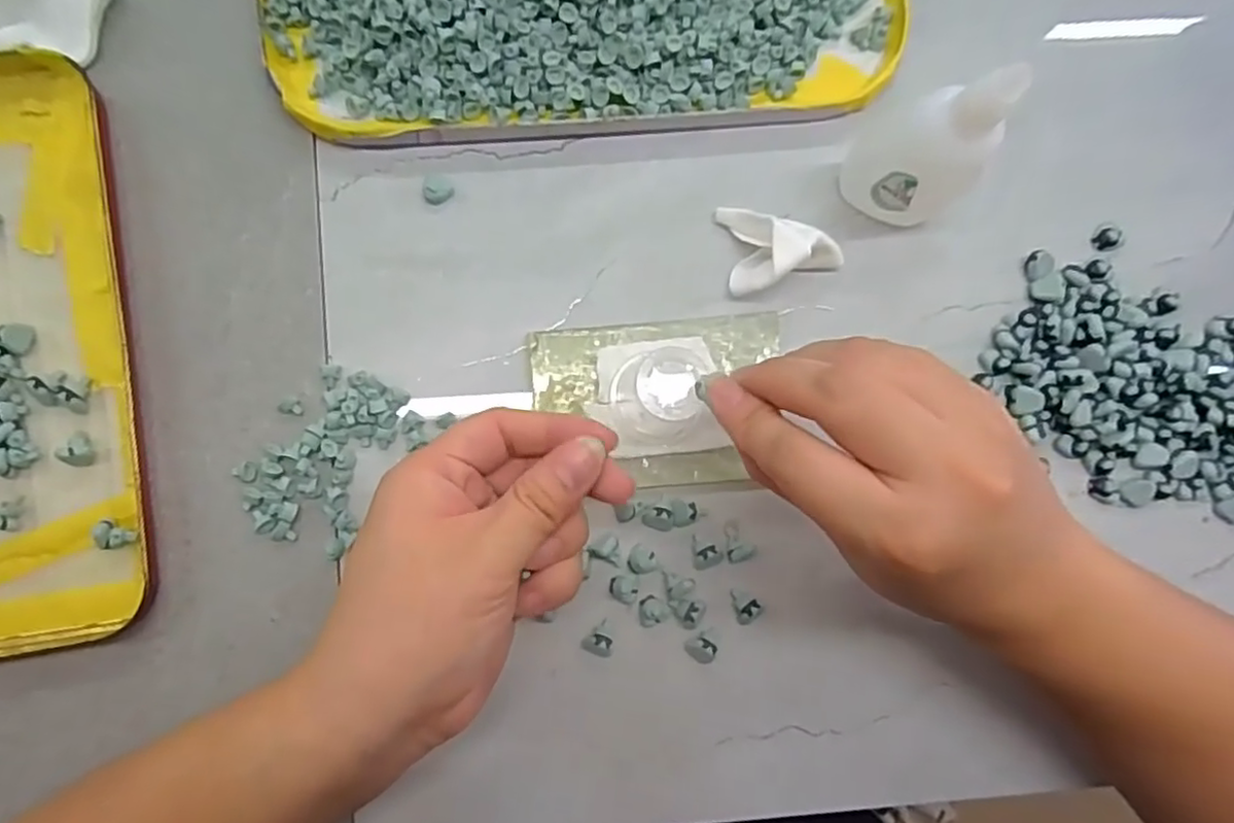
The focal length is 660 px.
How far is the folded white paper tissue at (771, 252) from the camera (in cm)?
27.5
